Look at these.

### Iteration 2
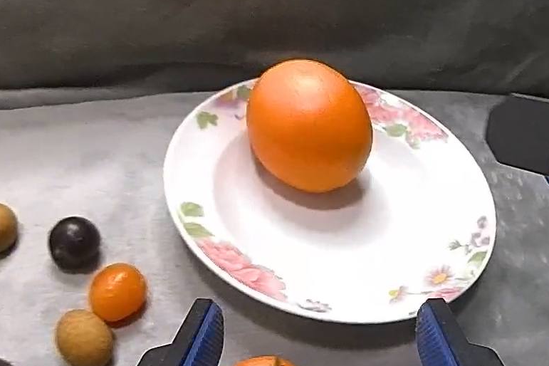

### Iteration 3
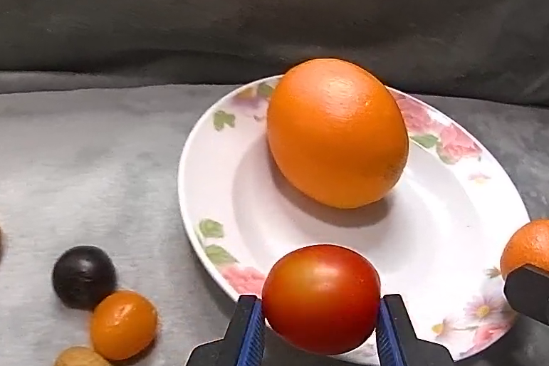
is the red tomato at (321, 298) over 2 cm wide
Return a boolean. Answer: True
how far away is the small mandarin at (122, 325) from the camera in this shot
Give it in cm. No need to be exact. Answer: 14
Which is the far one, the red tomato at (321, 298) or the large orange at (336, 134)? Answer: large orange
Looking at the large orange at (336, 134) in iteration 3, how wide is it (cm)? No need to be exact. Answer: 7
